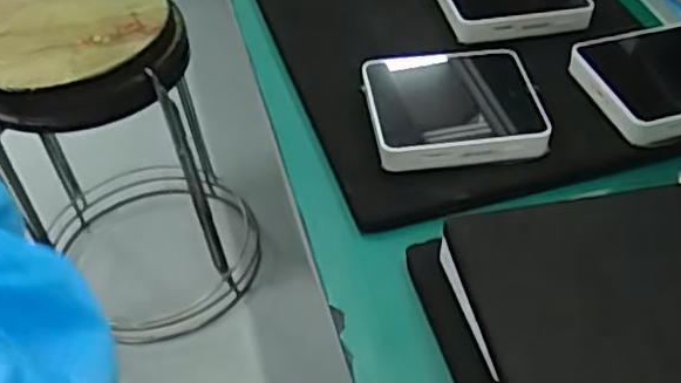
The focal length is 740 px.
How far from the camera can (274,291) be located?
1.314 meters

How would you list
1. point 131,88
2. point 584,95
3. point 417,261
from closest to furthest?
point 417,261 → point 584,95 → point 131,88

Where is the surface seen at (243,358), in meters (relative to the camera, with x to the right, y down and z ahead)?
(-0.162, 0.281, 1.253)

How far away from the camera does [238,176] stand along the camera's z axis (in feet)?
4.747

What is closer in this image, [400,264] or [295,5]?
[400,264]

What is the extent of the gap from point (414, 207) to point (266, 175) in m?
1.042

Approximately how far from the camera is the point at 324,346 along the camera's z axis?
126.4 cm

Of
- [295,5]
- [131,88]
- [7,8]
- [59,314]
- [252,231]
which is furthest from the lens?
[252,231]

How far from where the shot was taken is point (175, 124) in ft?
3.365

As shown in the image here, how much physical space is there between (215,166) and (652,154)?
1.104 metres

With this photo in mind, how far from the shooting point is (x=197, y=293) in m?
1.254

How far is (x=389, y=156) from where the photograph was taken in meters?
0.408

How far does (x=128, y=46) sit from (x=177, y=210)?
40.4cm

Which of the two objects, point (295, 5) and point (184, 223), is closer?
point (295, 5)

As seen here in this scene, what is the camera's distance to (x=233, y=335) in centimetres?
127.0

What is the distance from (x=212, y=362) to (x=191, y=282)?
0.137 metres

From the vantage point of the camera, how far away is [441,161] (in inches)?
16.23

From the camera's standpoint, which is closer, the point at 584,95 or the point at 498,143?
the point at 498,143

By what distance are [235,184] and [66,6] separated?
489mm

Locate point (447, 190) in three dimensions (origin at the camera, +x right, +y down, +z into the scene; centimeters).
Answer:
(5.9, -0.1, 40.7)

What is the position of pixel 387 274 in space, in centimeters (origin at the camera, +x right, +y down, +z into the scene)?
(2.4, 4.3, 37.8)

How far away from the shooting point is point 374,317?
359mm

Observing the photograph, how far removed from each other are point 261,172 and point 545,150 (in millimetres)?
1053
